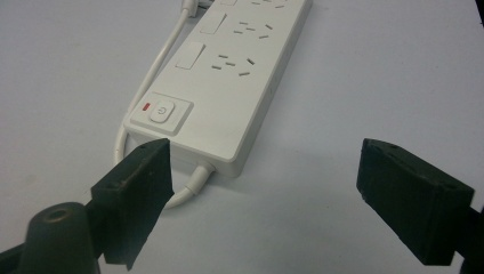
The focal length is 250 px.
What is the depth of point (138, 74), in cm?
23.4
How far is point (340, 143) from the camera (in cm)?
17.7
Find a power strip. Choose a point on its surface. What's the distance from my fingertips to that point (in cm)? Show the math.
Where the fingertips would meet: pixel (261, 151), depth ~ 11.2 cm
Power strip: pixel (202, 106), depth ~ 17.4 cm
Ahead = object depth - fingertip depth = 17.4 - 11.2 = 6.2 cm
Right of the fingertips ~ -3.6 cm
Down from the fingertips ~ -2.7 cm
Total distance = sqrt(ahead**2 + right**2 + down**2) = sqrt(6.2**2 + (-3.6)**2 + (-2.7)**2) = 7.7 cm
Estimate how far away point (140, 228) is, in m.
0.074
